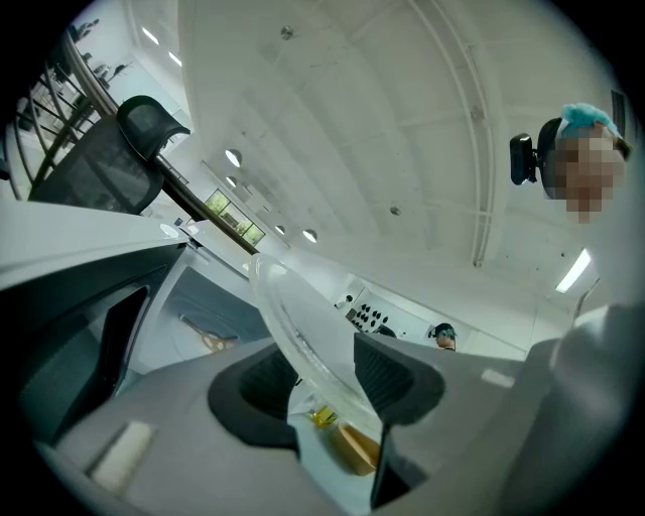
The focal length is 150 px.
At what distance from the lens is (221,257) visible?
153 mm

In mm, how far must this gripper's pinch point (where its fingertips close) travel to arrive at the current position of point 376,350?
35

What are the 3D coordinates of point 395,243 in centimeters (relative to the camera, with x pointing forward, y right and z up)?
(388.1, 192.8, 43.8)

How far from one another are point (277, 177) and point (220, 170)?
2453 millimetres

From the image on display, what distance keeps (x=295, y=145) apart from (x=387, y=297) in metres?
5.23

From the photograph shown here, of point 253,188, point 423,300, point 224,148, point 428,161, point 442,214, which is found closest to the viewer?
point 428,161

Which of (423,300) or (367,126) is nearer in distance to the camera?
(367,126)

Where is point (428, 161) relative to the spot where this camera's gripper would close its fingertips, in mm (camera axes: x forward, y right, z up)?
(1766, 1638, 1596)

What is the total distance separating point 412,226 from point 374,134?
211.5 centimetres

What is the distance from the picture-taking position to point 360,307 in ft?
17.62

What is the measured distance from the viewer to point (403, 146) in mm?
1961

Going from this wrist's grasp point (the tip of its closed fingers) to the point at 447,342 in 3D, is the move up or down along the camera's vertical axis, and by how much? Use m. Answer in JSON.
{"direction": "down", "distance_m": 0.764}

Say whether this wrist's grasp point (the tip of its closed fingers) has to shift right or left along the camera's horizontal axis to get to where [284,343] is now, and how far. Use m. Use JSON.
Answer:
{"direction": "left", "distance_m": 0.033}

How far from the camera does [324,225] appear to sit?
5301mm

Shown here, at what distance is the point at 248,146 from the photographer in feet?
11.46

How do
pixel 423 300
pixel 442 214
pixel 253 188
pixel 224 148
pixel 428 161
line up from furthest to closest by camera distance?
pixel 253 188, pixel 224 148, pixel 423 300, pixel 442 214, pixel 428 161

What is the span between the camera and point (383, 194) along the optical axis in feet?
10.00

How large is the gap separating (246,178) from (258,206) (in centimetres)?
113.1

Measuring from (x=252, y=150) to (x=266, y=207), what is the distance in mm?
2280

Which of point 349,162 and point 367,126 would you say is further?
point 349,162

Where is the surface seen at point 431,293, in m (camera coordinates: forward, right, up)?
(2.754, 2.243, -0.714)

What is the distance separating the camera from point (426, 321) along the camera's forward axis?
153.26 inches

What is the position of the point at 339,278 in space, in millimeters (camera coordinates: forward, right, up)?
(4767, 475, -606)

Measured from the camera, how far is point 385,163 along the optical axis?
2.44m

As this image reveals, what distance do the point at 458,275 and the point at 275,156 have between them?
5.31m

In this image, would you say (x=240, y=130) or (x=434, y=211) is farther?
(x=240, y=130)

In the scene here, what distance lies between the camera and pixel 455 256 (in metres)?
2.83
